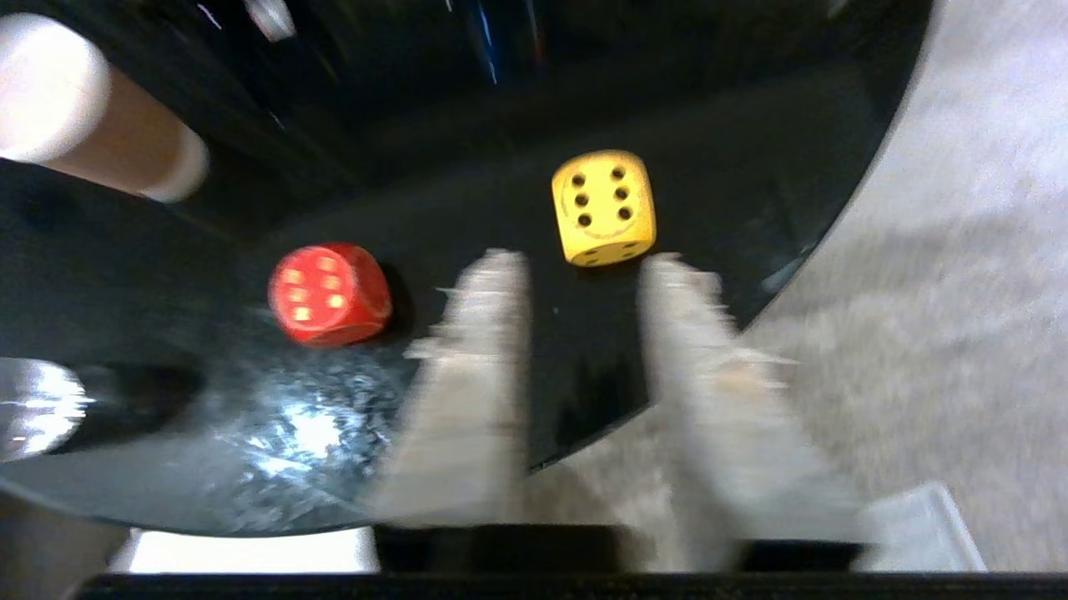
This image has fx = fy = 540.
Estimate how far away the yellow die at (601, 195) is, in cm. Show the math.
Real size ≈ 6.5 cm
Endpoints: (594, 153), (614, 263)
Size in pixels = sqrt((614 - 594)^2 + (263 - 153)^2) = 112 px
Depth = focal length * real size / size in pixels = 540 * 6.5 / 112 = 31.3 cm
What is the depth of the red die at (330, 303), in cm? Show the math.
Real size ≈ 6.1 cm
Endpoints: (322, 244), (337, 346)
Size in pixels = sqrt((337 - 322)^2 + (346 - 244)^2) = 103 px
Depth = focal length * real size / size in pixels = 540 * 6.1 / 103 = 32.0 cm
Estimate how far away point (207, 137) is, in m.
0.39
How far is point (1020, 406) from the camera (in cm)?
67.5
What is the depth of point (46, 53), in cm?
30.1
